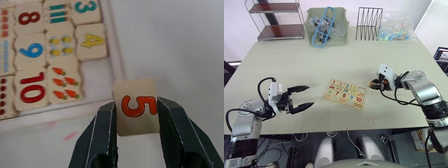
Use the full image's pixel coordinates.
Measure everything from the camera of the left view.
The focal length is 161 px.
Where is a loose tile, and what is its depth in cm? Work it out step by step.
Location: (136, 105)
Opposite edges: (133, 79), (139, 134)
Size in the image = √((139 - 133)² + (134 - 79)²) = 55 px
Real size ≈ 3.5 cm
Depth = focal length × real size / size in the image = 161 × 3.5 / 55 = 10.2 cm
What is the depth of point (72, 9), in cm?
15.5
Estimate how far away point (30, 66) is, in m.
0.141
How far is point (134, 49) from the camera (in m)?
0.150
